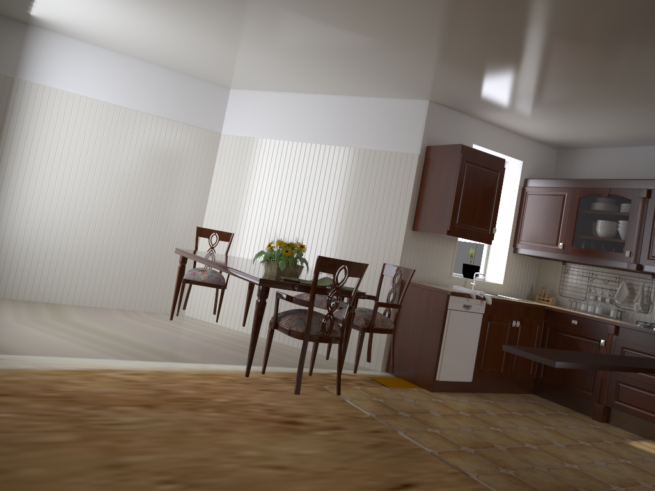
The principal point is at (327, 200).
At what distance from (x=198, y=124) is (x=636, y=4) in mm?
4259

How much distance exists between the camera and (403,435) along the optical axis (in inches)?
129

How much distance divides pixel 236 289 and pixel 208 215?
851 mm

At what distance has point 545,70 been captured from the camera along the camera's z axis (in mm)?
3863

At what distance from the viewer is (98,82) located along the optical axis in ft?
17.7

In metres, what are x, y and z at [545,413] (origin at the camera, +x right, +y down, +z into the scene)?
(1.73, 1.69, 4.49)

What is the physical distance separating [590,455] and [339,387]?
1.75m

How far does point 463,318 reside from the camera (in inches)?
182

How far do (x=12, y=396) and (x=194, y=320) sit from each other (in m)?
2.95

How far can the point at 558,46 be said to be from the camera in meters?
3.45

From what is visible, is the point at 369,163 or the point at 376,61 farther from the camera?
the point at 369,163

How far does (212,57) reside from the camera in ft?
16.6

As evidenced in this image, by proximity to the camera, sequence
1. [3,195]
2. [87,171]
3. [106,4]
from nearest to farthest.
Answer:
[106,4] → [3,195] → [87,171]

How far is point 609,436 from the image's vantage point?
13.6ft

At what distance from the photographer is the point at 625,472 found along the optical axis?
3.35 meters

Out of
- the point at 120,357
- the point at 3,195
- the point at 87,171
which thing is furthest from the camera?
the point at 87,171

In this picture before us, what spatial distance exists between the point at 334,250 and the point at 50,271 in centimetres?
263

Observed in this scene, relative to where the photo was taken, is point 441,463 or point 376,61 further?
point 376,61

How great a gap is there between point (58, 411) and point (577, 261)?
4.36 m

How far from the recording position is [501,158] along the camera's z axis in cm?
501

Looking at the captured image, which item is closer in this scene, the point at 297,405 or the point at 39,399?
the point at 39,399

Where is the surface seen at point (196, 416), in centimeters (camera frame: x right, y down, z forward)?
(-69, 114, 297)

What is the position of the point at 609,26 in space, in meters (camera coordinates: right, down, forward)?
(1.53, -0.94, 3.06)
